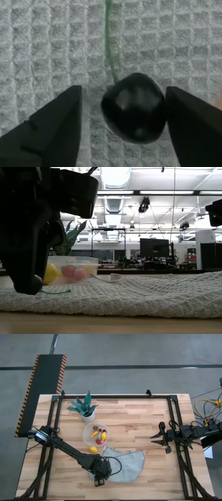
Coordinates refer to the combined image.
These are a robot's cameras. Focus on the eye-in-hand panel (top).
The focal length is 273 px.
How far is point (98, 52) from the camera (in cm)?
11.4
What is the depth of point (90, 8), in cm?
11.0
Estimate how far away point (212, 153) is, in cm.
7.0
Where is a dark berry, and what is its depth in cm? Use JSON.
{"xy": [134, 105], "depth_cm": 9.9}
